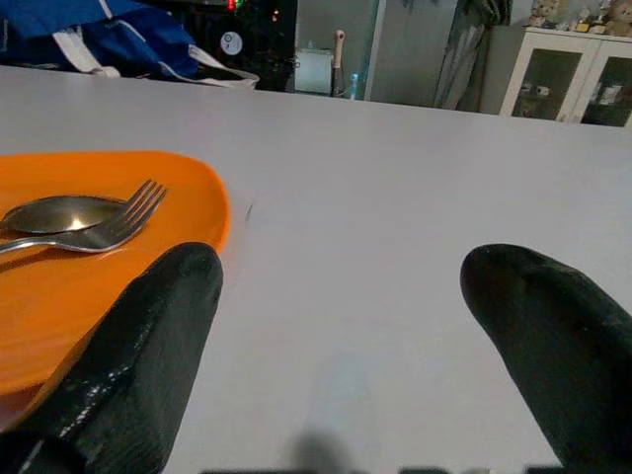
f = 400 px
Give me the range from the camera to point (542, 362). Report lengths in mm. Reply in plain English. Point (542, 362) has a depth from the camera of 76 millimetres.
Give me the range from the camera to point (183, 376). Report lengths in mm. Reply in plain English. Point (183, 376) has a depth from the camera of 79 millimetres.
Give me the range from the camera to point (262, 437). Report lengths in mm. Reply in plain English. Point (262, 437) has a depth from the camera of 130 millimetres.
